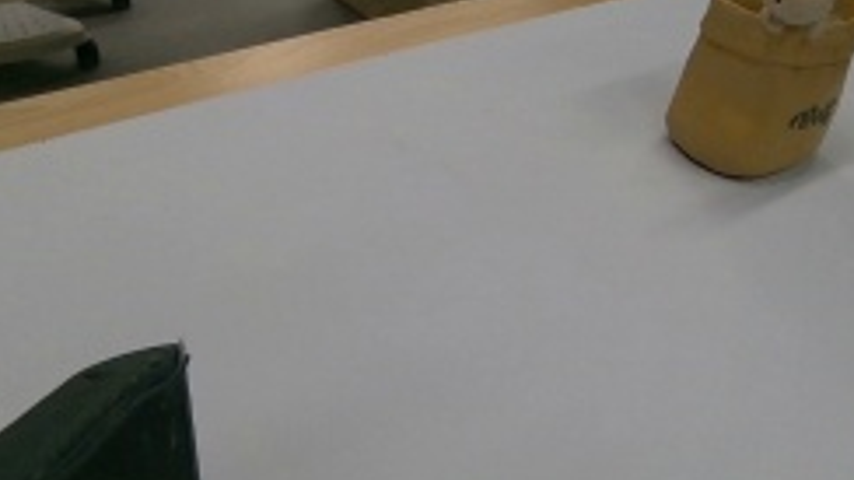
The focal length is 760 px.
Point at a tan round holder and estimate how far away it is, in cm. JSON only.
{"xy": [754, 103], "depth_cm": 35.5}
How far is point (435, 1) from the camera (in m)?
1.711
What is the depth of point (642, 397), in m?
0.272
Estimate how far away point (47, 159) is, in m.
0.367
